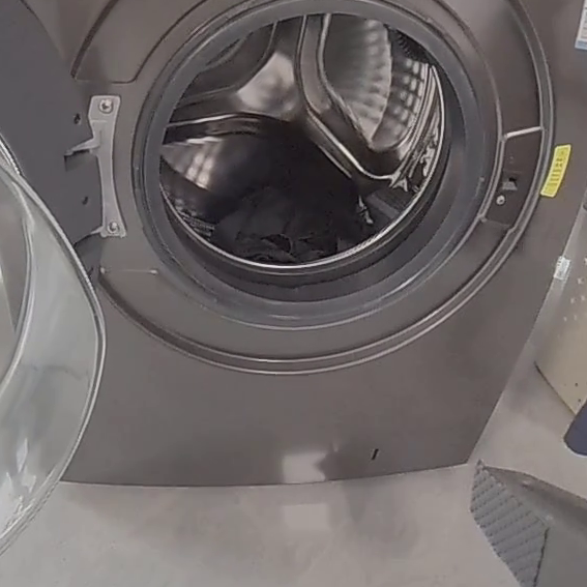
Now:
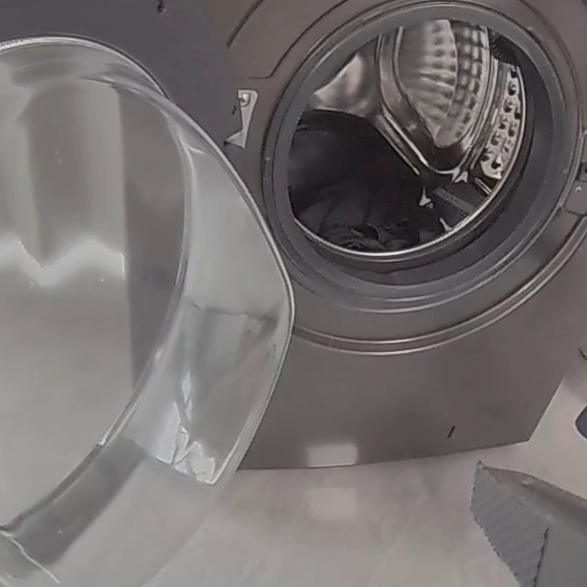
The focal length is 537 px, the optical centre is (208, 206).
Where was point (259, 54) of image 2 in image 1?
[120, 55]
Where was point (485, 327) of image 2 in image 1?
[401, 346]
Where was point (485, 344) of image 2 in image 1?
[403, 364]
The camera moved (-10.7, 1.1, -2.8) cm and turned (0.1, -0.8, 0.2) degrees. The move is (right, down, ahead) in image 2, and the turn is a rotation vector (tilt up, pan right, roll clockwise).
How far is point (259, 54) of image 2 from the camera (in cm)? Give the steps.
Match in image 1: (120, 55)
Lens distortion: small
Without the rotation = (120, 55) rotated by (-0.1, 0.8, -0.2) degrees = (127, 57)
Parallax in x = 127 - 259 = -132 px
Pixels from centre = 127 - 208 = -81 px
Depth = (focal length * move right - pixels from centre * move ahead) / parallax = (537 * (-10.7) - (-81) * (-2.8)) / (-132) = (-5745.9 - 226.8) / (-132) = -5972.7 / (-132) = 45.2 cm
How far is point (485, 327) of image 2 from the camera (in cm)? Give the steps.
Match in image 1: (401, 346)
Lens distortion: too large to triangulate
Depth ~ 58.7 cm
